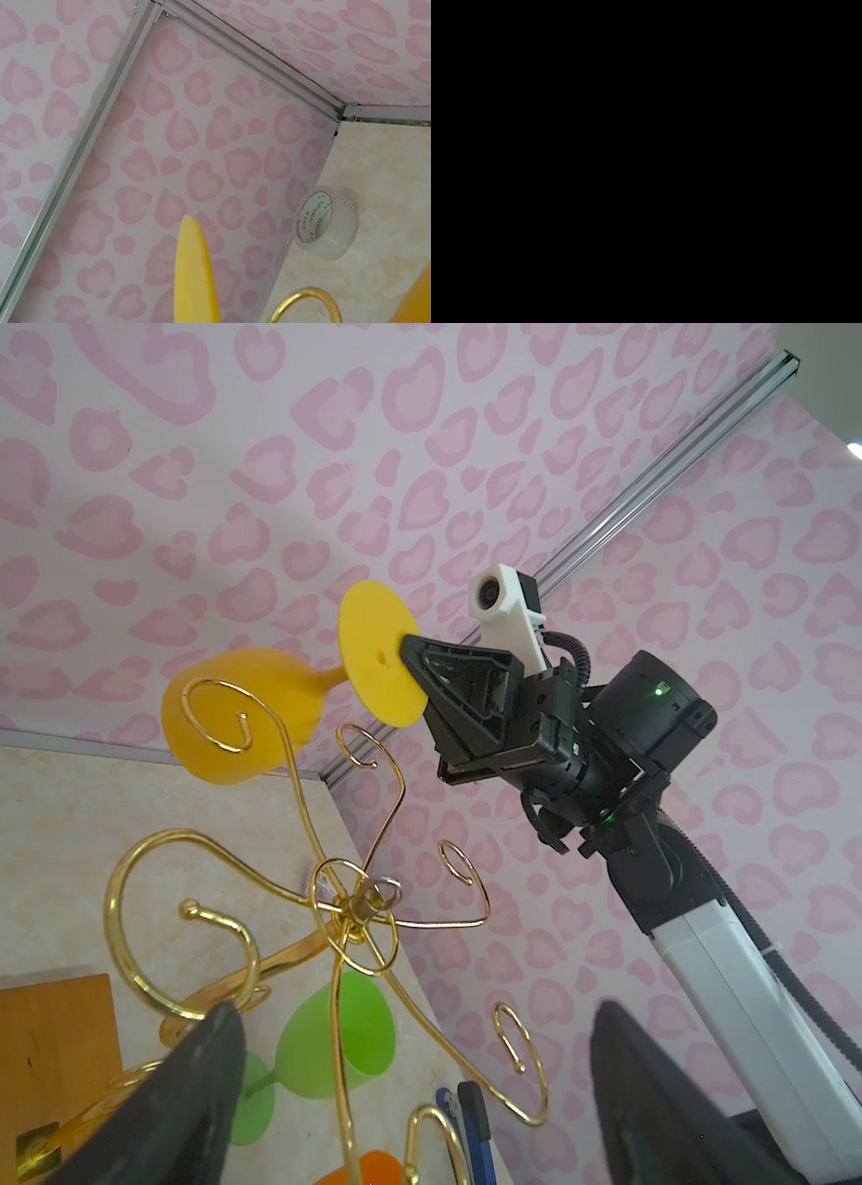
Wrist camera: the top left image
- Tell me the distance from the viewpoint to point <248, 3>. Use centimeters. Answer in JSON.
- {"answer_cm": 63.6}
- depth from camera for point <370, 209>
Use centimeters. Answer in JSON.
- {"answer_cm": 65.7}
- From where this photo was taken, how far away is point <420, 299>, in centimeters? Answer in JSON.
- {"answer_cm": 12.7}
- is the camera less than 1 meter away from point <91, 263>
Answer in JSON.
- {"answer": true}
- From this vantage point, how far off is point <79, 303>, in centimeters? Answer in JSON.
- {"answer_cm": 76.6}
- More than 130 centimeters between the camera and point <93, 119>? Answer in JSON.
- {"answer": false}
